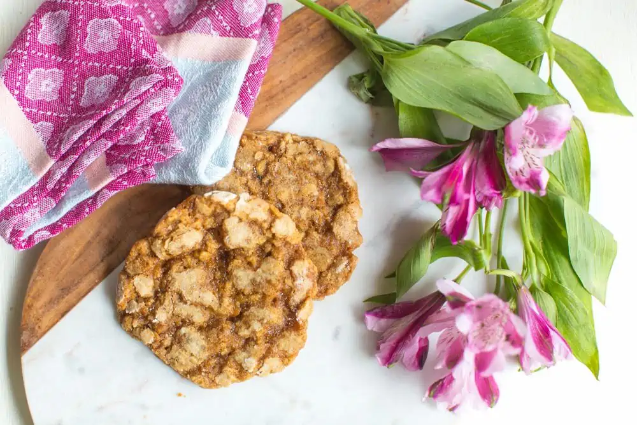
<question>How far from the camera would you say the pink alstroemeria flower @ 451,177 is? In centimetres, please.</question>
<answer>The camera is 37 cm from the pink alstroemeria flower @ 451,177.</answer>
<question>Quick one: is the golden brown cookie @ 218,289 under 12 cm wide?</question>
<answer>yep</answer>
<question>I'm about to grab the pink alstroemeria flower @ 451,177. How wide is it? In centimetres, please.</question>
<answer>It's about 6 cm across.</answer>
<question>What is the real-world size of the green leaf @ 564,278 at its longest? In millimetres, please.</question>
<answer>Around 91 mm, longest side.</answer>
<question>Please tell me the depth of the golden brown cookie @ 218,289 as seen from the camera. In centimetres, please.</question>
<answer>The golden brown cookie @ 218,289 sits about 39 cm away.</answer>
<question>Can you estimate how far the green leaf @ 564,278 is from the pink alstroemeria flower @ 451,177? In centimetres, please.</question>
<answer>Close to 8 cm.</answer>
